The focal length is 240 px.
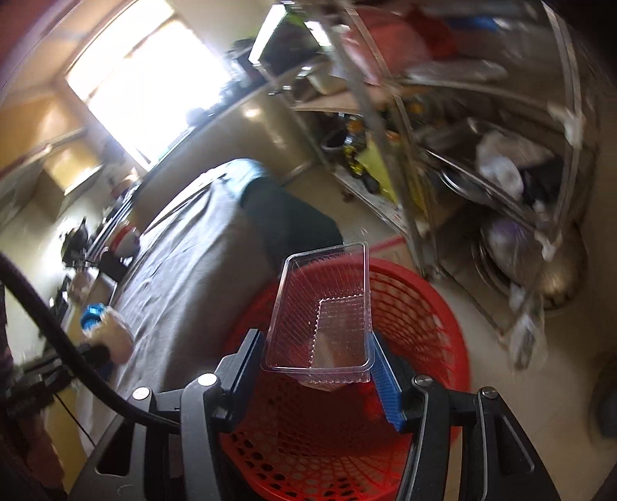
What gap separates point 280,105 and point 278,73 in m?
0.255

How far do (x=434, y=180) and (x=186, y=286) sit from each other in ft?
2.062

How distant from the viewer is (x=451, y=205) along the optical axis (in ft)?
1.973

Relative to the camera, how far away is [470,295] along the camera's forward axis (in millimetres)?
577

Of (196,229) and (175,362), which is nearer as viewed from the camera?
(175,362)

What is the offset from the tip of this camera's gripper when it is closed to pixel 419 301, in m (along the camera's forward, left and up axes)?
(0.054, -0.089, 0.012)

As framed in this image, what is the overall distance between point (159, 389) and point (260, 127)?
159.1cm

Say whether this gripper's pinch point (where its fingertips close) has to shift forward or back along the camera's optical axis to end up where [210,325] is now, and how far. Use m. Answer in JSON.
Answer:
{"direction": "forward", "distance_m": 0.097}

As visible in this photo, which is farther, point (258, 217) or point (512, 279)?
point (512, 279)

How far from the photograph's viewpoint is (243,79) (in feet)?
4.295

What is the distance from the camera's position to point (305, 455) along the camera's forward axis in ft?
0.646

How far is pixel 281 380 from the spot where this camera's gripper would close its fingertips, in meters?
0.158

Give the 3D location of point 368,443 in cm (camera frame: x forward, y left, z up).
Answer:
(20.0, -6.0, -18.5)

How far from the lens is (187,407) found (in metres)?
0.059

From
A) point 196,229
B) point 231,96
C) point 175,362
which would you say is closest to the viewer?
point 175,362

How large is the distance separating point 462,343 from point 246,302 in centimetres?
21.6

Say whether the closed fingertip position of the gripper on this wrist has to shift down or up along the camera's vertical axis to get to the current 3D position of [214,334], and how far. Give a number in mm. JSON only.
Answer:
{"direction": "down", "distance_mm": 30}

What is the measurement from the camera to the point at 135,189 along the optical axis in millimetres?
1413

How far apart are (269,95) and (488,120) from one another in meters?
1.367

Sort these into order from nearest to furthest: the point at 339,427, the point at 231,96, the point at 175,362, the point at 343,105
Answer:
the point at 175,362 → the point at 339,427 → the point at 343,105 → the point at 231,96

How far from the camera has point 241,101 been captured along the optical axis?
3.939 ft

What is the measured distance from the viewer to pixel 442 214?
1.978 feet

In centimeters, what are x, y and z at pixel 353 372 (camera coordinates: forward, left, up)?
(9.7, -1.8, -4.5)

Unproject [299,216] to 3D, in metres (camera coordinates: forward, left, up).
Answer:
(0.416, 0.023, 0.099)

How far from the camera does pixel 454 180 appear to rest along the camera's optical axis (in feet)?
1.117

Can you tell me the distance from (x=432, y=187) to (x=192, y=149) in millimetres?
1493
